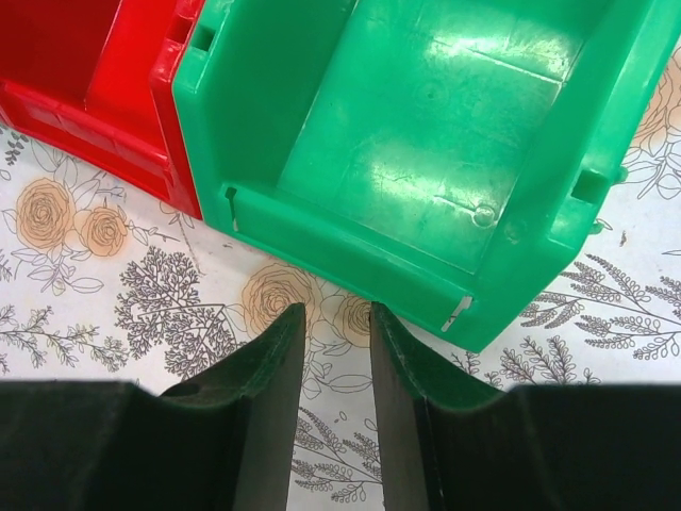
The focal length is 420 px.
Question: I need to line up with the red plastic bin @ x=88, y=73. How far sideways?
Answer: 5.1 inches left

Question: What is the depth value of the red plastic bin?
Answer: 8.4 inches

